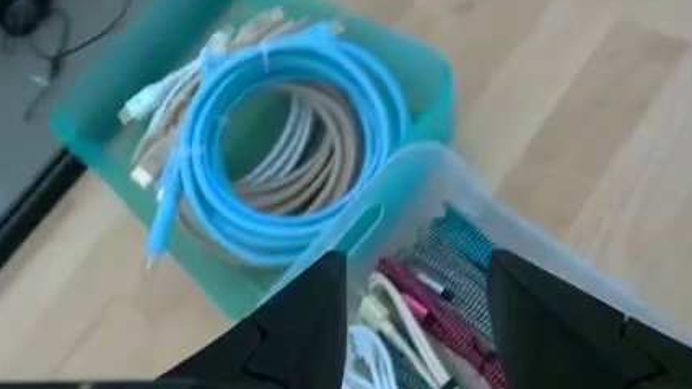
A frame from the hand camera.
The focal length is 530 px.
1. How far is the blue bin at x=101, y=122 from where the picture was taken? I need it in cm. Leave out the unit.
43.4
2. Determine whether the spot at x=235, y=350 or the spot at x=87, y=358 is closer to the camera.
spot at x=235, y=350
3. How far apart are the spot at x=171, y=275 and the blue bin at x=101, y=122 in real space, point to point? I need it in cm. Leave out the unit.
14.6
